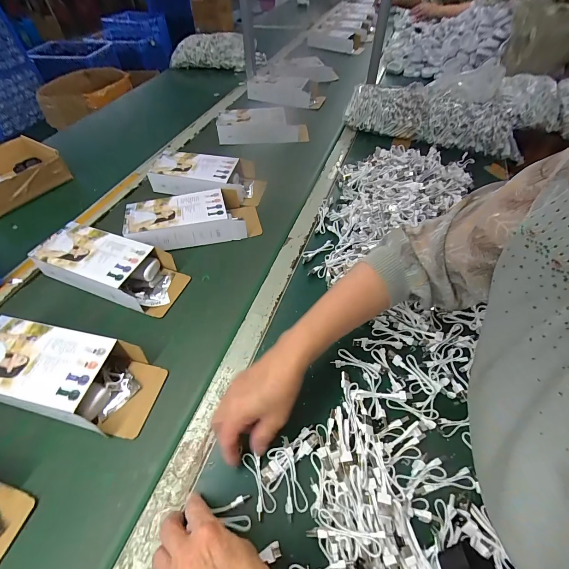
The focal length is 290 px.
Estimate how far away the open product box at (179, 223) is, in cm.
58.5
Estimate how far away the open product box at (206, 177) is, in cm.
66.7
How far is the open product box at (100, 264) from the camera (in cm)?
51.7
